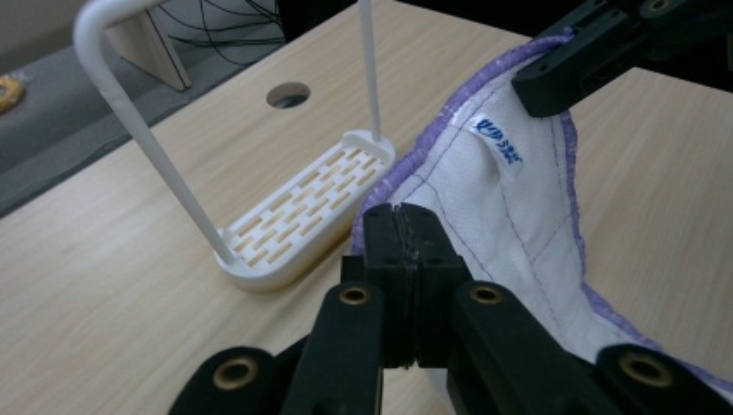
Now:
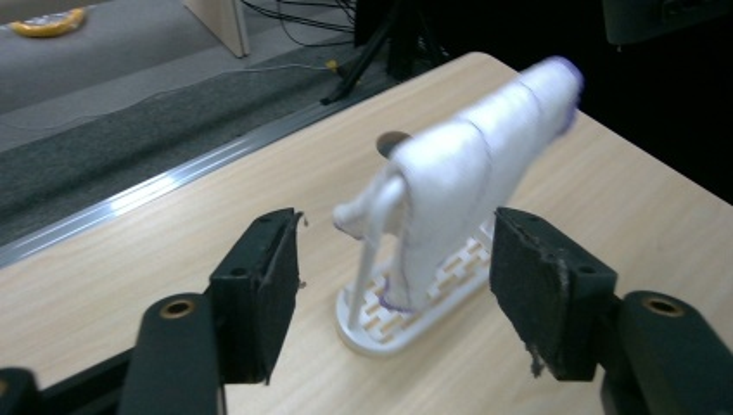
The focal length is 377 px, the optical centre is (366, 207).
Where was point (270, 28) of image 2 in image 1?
[207, 57]
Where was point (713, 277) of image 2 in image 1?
[626, 134]
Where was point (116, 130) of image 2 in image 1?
hidden
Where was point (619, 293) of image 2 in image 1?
hidden
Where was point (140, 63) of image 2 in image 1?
[85, 119]
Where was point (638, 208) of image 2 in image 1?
hidden
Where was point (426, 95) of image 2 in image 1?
[317, 45]
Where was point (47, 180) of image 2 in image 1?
hidden
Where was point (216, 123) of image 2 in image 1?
hidden
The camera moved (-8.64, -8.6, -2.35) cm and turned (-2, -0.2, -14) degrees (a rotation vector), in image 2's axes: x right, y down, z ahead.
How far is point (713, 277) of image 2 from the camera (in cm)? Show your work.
In image 1: (626, 134)
Lens distortion: small
With the camera's turn undone = (626, 134) rotated by (2, 0.2, 14) degrees = (641, 186)
Parallax in y = 186 − 277 = -91 px
Pixels from centre = 186 − 207 = -21 px
Depth = (focal length × move down − pixels from centre × move ahead) / parallax = (377 × (-8.6) − (-21) × (-2.35)) / (-91) = (-3242.2 − 49.35) / (-91) = -3291.55 / (-91) = 36.2 cm
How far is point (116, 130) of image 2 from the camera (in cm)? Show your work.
In image 1: hidden, so can't triangulate
Depth ≈ 129.3 cm
